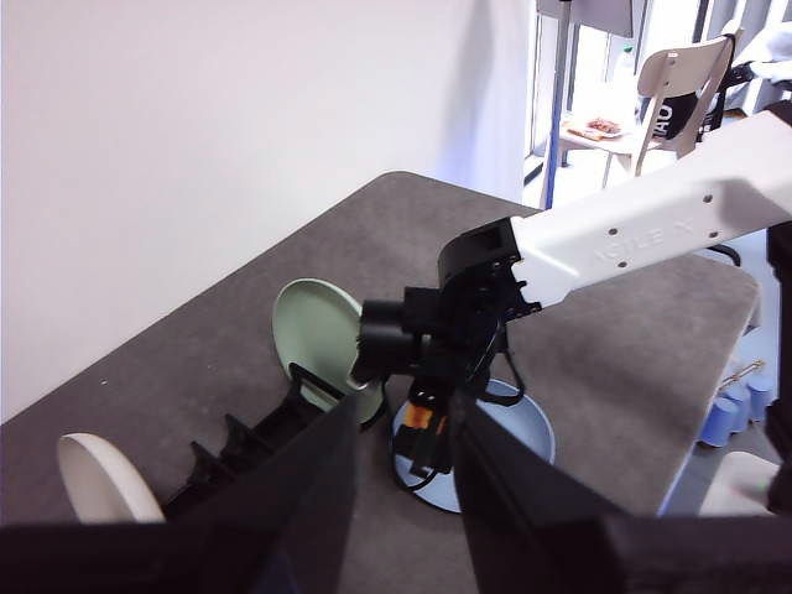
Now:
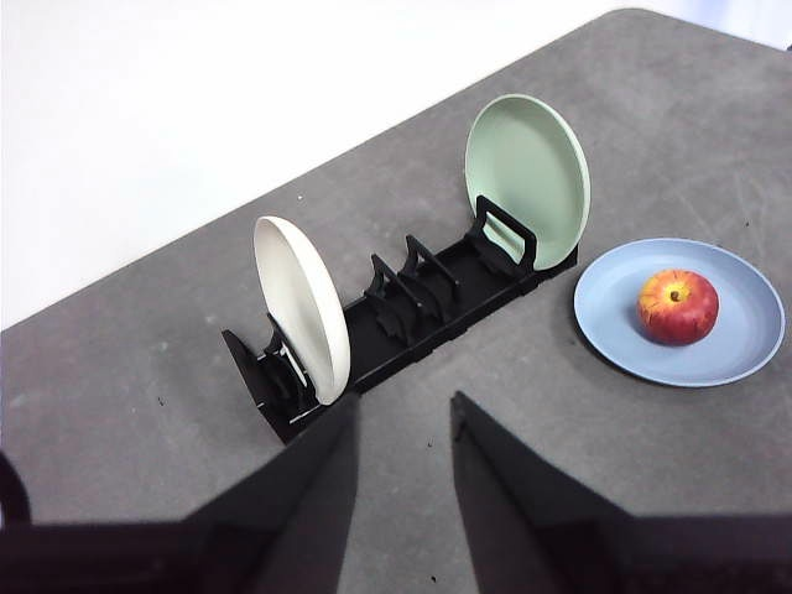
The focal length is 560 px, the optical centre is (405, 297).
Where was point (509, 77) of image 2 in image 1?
[305, 238]
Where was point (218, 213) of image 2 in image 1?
[8, 415]
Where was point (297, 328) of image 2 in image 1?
hidden
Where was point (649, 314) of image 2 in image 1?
hidden
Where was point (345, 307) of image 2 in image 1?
[167, 501]
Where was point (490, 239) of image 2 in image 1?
[309, 401]
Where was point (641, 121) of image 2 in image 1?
[420, 272]
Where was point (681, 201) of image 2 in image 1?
hidden
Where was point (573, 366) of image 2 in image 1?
[399, 514]
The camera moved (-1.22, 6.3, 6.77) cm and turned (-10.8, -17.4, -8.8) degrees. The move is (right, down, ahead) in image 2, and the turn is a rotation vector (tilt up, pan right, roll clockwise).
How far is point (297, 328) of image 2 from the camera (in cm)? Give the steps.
In image 1: hidden, so can't triangulate
Depth ≈ 62.4 cm
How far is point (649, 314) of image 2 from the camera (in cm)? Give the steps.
In image 1: hidden, so can't triangulate
Depth ≈ 56.0 cm
